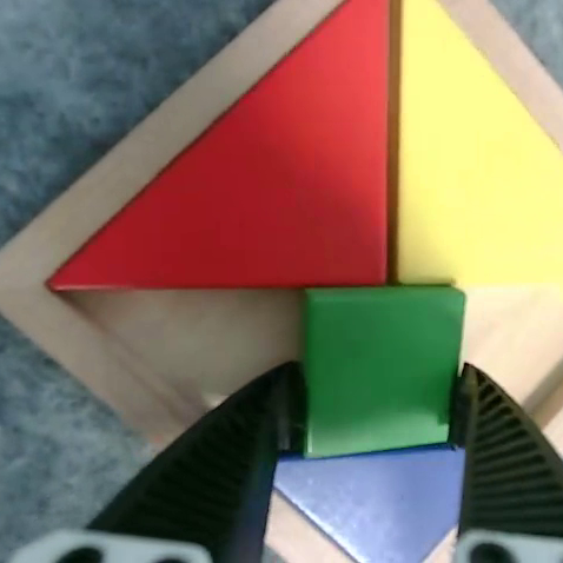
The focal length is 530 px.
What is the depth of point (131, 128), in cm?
11.3
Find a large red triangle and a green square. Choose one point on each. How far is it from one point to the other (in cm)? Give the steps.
Large red triangle: pixel (276, 200), depth ≈ 11.1 cm
Green square: pixel (383, 369), depth ≈ 11.1 cm
Difference in the image plane ≈ 4.2 cm
Depth difference = 11.1 − 11.1 = 0.0 cm
Distance = √(difference in the image plane² + depth difference²) = √(4.2² + 0.0²) = 4.2 cm
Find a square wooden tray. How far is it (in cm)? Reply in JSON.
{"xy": [64, 319], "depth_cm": 10.9}
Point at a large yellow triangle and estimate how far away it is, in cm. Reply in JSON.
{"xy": [487, 190], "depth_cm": 12.2}
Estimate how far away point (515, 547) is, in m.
0.073
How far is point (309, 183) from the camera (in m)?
0.112
